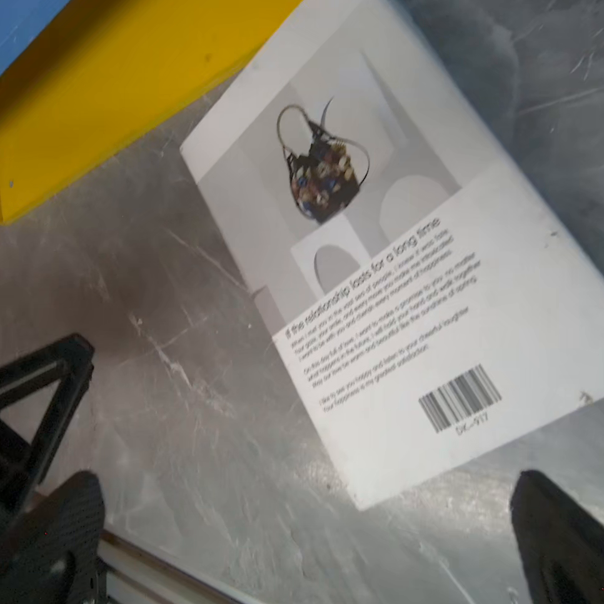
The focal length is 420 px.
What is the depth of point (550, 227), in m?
0.195
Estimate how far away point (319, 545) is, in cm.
30.6
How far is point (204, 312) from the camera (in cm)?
36.6
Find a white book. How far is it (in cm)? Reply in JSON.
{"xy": [450, 324], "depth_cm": 21.8}
